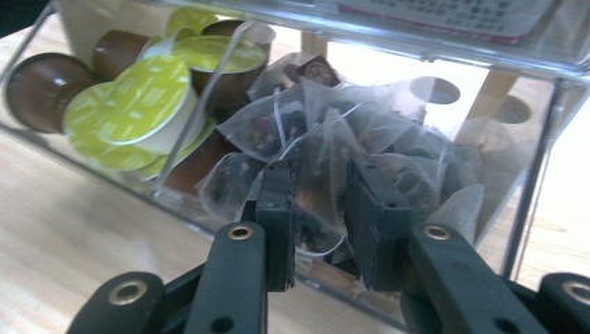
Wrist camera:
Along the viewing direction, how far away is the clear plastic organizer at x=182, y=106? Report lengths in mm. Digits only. 139
